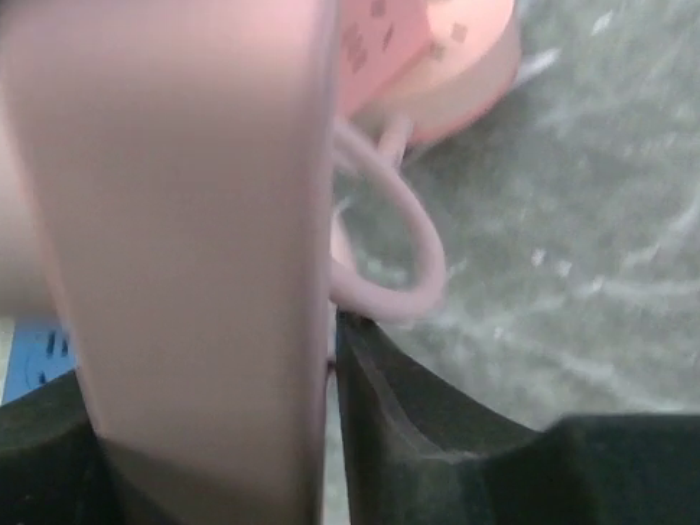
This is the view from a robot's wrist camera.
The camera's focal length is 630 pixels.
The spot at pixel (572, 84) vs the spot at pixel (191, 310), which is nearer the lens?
spot at pixel (191, 310)
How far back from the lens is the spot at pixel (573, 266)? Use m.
0.257
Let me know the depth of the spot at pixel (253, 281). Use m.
0.060
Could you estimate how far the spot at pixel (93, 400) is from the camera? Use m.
0.070
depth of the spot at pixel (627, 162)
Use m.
0.267
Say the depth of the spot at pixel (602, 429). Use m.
0.036
